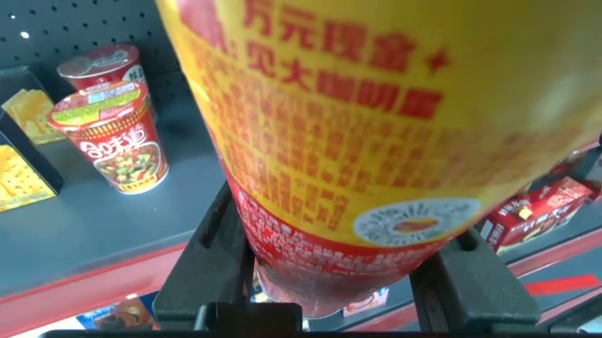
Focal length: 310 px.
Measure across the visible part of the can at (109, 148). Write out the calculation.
Actual size: about 12.0 cm
Edges: (93, 86), (120, 191)
Apparent size = sqrt((120 - 93)^2 + (191 - 86)^2) = 108 px
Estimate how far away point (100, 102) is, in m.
0.312
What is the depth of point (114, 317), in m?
0.597
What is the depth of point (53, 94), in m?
0.456
